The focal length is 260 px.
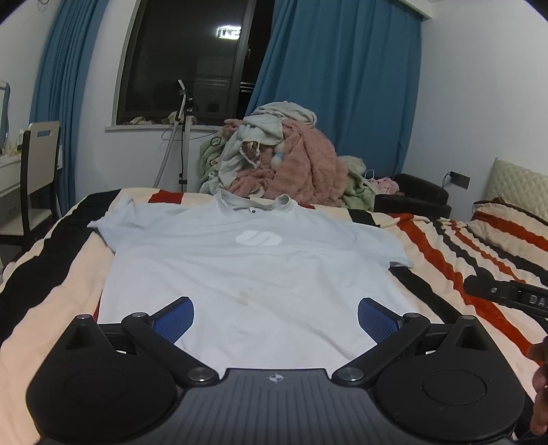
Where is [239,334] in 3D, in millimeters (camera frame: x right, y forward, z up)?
(-48, 308, -121)

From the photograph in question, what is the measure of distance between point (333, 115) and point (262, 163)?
852 millimetres

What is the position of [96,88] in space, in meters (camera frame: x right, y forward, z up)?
(-1.315, 1.265, 1.101)

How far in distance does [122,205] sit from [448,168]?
2044 millimetres

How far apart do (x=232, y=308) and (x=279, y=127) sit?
1.183 m

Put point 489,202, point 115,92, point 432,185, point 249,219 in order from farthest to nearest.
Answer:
point 432,185 → point 115,92 → point 489,202 → point 249,219

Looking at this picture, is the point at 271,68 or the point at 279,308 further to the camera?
the point at 271,68

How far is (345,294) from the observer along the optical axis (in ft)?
1.412

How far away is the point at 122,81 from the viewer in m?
1.361

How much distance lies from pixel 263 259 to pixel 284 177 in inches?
33.06

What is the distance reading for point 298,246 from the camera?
0.563 metres

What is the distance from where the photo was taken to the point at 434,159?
5.627ft

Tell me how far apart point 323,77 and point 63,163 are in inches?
79.85

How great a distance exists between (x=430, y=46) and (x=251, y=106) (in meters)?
1.760

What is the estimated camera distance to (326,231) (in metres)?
0.673

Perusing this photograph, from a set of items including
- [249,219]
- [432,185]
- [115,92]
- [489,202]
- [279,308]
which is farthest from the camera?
[432,185]

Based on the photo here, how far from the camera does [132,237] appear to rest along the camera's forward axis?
45.9 cm

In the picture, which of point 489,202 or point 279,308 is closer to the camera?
point 279,308

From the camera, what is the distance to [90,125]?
4.480ft

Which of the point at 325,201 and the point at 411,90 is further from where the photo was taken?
the point at 411,90

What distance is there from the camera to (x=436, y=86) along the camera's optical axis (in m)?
1.543

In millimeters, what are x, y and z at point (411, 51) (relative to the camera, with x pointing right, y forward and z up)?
(1220, 1591, 1705)

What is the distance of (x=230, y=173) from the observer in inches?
53.49
